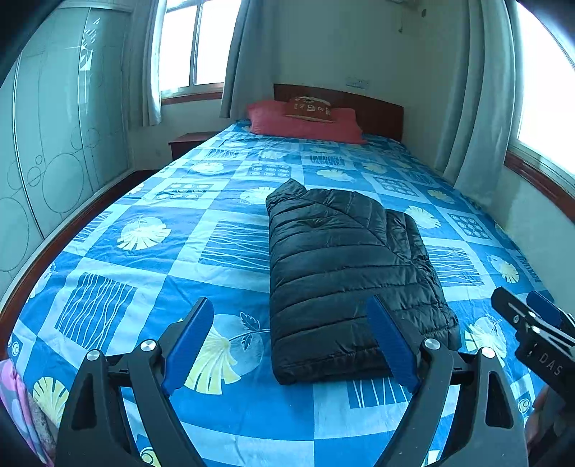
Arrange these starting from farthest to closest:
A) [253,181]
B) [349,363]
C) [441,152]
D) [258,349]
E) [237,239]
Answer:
[441,152], [253,181], [237,239], [258,349], [349,363]

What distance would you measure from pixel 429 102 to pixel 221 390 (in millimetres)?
1833

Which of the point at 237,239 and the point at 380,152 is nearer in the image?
the point at 237,239

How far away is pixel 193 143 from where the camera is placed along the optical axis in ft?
5.059

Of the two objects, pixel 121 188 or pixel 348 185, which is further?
pixel 121 188

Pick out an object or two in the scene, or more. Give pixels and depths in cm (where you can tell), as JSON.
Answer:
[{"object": "pink patterned cloth", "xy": [18, 399]}, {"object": "nightstand", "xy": [187, 142], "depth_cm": 153.8}, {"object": "blue patterned bed cover", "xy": [151, 272], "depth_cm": 33.6}, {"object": "black quilted puffer jacket", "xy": [344, 272], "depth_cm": 26.9}]

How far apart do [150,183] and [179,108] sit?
1573 millimetres

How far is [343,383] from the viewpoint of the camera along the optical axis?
22.9cm

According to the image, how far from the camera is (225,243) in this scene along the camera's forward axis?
430 mm

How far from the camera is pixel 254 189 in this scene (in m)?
0.647

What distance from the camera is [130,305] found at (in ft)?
0.908

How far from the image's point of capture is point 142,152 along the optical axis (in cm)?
186.5

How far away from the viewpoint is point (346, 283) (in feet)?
0.836

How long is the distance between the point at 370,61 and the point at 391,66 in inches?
7.73

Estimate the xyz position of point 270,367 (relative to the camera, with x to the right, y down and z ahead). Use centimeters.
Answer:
(-2.5, 15.9, 24.3)

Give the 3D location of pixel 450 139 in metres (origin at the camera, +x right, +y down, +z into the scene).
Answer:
(0.849, -0.540, 0.846)

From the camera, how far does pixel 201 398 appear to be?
0.632 feet

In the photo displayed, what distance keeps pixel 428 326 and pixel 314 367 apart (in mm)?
137
